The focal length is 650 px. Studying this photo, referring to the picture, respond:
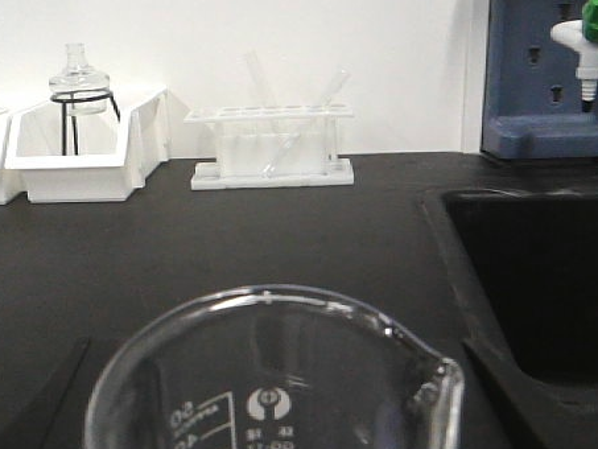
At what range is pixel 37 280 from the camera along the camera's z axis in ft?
2.040

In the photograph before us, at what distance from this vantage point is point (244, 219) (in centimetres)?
74.7

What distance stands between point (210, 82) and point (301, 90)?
13.7 cm

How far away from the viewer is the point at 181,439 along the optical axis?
0.392 ft

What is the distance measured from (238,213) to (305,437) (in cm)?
65.0

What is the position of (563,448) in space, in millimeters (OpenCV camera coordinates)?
(33, 28, 84)

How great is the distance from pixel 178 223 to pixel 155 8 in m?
0.371

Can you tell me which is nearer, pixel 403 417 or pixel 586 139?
pixel 403 417

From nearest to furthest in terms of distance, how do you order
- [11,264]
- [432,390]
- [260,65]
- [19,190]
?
1. [432,390]
2. [11,264]
3. [19,190]
4. [260,65]

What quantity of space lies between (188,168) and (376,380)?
2.834 feet

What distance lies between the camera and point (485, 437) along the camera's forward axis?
0.311ft

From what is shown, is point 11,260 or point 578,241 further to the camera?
point 578,241

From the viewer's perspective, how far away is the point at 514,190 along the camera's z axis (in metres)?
0.806

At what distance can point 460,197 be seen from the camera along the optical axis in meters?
0.800

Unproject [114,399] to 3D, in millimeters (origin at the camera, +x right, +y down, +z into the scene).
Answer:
(-29, 27, 102)

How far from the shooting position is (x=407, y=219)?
0.729 metres

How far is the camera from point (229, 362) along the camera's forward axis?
0.124 meters

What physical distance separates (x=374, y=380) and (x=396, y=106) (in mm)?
880

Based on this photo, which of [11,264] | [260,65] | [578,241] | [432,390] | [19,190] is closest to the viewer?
[432,390]

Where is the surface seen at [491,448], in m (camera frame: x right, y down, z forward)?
(0.027, 0.031, 0.093)

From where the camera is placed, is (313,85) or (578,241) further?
(313,85)

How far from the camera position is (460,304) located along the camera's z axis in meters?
0.546

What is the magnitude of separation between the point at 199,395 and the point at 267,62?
0.876m
